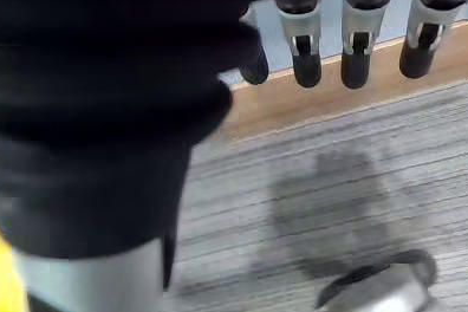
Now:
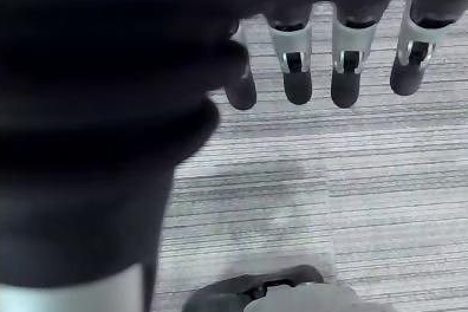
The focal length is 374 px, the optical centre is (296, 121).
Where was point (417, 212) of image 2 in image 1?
out of view
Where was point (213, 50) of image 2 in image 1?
on the gripper
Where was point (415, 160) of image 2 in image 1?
out of view
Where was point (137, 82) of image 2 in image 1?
on the gripper
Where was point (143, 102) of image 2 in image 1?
on the gripper
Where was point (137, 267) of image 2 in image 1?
on the gripper
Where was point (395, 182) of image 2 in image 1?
out of view
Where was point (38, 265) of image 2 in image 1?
on the gripper
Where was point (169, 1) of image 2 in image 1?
on the gripper
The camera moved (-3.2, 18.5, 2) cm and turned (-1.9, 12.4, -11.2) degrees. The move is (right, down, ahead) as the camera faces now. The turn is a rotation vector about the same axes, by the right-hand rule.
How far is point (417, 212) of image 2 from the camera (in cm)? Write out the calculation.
In image 1: out of view, so can't triangulate
Depth by eye ~ 54.7 cm
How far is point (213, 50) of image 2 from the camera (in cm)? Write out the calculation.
In image 1: it moves with the camera, so can't triangulate
Depth by eye ~ 5.9 cm
